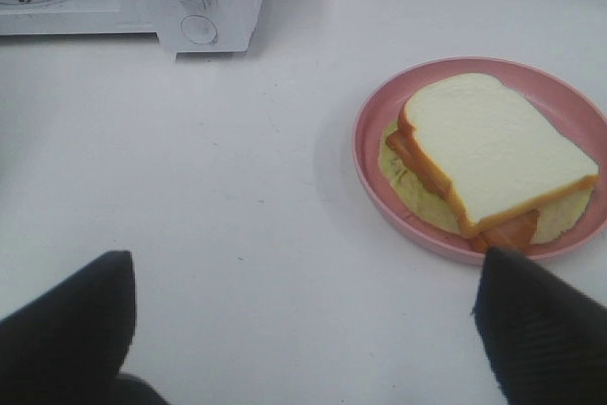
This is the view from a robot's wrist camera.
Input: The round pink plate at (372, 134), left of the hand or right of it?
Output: Right
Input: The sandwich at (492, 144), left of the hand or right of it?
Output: Right
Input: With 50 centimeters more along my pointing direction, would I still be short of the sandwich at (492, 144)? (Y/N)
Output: N
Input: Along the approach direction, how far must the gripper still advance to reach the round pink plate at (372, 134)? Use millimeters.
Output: About 318 millimeters
